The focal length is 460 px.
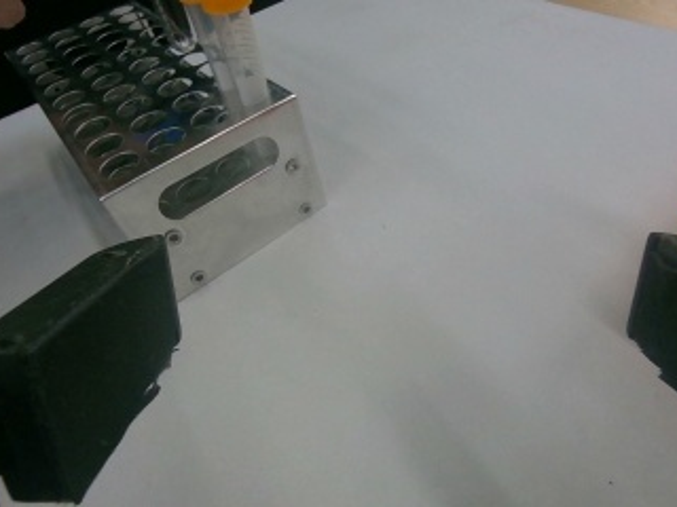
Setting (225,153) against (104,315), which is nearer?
(104,315)

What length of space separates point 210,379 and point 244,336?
25 mm

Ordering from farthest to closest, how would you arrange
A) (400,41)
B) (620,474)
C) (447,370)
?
(400,41), (447,370), (620,474)

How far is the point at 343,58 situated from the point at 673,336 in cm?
38.0

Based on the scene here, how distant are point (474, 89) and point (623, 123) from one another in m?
0.103

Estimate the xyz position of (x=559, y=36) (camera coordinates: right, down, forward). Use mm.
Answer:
(178, -174, 356)

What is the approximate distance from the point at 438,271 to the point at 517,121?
136 millimetres

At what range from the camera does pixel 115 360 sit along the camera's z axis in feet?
0.234

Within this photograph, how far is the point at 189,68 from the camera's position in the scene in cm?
26.6

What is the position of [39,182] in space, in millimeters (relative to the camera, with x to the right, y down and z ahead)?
(-226, -54, 361)

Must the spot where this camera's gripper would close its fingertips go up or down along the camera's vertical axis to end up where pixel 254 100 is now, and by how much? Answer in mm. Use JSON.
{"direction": "up", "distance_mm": 83}

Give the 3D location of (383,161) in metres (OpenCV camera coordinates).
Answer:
(0.030, -0.059, 0.293)

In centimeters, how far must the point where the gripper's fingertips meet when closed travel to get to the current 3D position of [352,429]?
9.5

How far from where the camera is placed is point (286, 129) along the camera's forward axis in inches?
9.20

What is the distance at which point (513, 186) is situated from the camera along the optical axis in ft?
0.836

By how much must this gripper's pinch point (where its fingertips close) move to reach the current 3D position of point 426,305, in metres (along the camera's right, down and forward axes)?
(0.025, 0.016, 0.103)

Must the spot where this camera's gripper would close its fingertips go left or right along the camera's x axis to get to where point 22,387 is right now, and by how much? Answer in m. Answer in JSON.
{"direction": "left", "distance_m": 0.055}

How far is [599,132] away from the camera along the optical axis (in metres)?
0.271

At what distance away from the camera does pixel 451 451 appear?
168 mm

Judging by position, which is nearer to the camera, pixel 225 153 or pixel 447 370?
pixel 447 370

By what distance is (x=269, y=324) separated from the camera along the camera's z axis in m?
0.227

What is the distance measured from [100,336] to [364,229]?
19.6cm

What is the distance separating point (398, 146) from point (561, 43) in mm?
173

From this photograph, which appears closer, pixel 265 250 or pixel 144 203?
pixel 144 203

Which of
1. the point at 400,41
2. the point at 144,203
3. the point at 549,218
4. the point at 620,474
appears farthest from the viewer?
the point at 400,41

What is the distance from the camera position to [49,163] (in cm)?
37.6

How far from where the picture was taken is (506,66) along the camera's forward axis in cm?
34.2
